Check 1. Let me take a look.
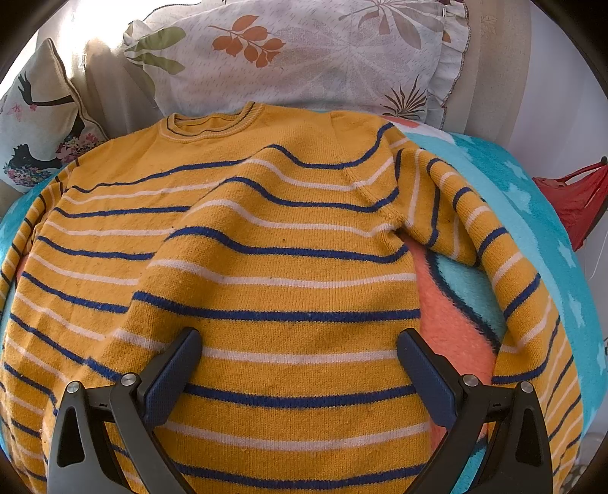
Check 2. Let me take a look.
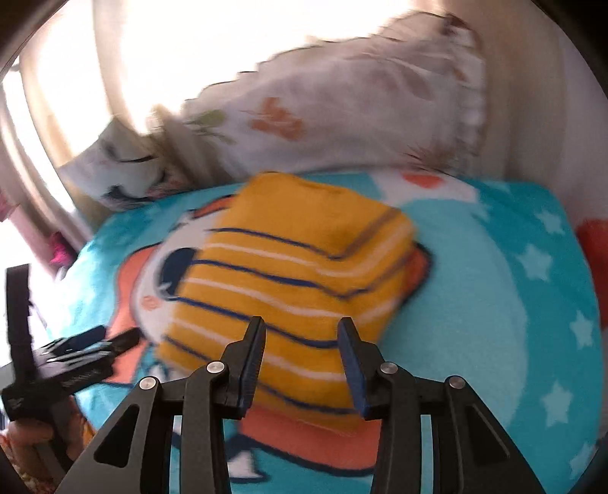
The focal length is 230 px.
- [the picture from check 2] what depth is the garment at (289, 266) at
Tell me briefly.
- Maybe 185 mm.
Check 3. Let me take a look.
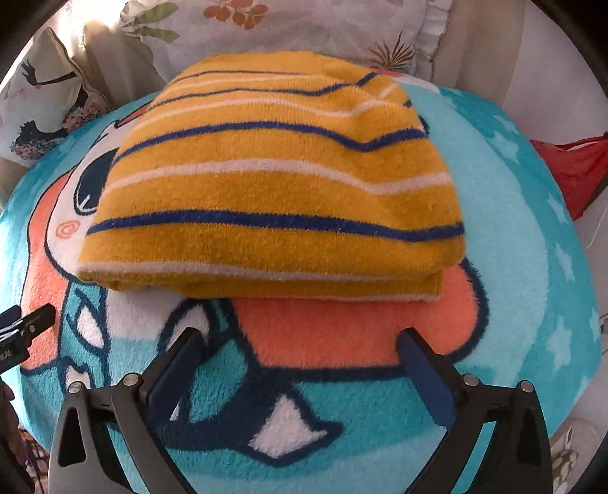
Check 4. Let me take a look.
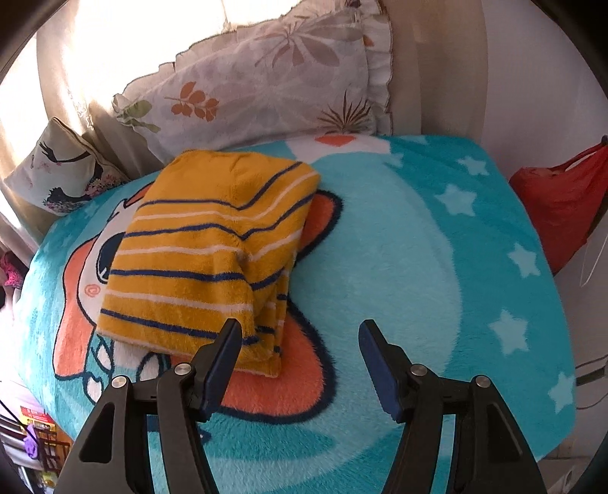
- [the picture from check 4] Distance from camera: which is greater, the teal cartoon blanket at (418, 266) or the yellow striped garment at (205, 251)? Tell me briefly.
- The more distant is the teal cartoon blanket.
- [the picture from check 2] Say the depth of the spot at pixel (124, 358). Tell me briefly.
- Looks like 239 mm.
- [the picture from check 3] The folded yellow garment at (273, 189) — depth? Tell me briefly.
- Depth: 83 mm.
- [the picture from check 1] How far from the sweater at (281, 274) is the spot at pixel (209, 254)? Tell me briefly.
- It's about 38 mm.
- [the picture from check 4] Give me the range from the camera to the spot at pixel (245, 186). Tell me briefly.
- About 215 mm.
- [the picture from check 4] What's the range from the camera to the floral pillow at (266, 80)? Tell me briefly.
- About 253 mm.
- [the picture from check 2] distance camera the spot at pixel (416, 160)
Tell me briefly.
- Roughly 296 mm from the viewpoint.
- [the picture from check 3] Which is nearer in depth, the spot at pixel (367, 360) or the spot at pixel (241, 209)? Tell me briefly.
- Pretty sure it's the spot at pixel (241, 209).
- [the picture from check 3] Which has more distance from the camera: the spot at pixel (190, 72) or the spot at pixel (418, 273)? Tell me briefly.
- The more distant is the spot at pixel (190, 72).
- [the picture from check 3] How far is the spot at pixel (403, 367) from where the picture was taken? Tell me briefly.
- I'd estimate 99 mm.
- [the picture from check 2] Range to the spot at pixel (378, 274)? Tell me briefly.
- Looks like 180 mm.
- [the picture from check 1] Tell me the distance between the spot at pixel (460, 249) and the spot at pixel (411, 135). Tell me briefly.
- Estimated: 168 mm.
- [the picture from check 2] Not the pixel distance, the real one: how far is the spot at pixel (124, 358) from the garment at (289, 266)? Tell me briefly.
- The distance is about 282 mm.
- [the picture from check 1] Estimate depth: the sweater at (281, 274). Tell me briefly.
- About 120 mm.
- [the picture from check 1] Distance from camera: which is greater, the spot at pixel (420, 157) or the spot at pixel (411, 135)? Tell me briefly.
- My answer is the spot at pixel (411, 135).
